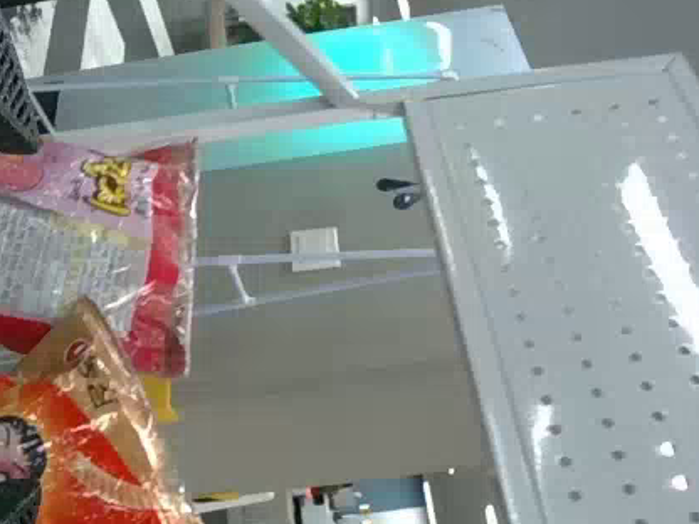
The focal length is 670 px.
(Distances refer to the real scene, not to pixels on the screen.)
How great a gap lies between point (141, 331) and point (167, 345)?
1.5 cm

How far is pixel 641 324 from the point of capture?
0.35 meters

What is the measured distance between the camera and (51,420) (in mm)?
268

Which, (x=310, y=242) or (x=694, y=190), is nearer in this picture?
(x=694, y=190)

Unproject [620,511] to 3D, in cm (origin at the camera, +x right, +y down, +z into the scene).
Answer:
(12.3, 11.4, 30.0)

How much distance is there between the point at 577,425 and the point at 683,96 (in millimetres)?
252

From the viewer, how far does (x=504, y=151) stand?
429 mm

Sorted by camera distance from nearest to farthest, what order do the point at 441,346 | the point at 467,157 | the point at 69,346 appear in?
the point at 69,346, the point at 467,157, the point at 441,346

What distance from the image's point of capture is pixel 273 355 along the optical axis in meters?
1.48

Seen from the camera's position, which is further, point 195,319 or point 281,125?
point 195,319

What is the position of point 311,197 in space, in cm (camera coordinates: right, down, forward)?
(-10.1, -16.6, 173.9)

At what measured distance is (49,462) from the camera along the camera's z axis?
0.26m

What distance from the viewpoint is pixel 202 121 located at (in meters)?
0.46

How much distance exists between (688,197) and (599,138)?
64mm

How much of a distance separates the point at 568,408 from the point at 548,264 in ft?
0.29

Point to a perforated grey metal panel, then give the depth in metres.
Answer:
(578, 368), 0.341 metres

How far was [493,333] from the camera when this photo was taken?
355 millimetres

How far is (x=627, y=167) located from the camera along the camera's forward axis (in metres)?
0.42
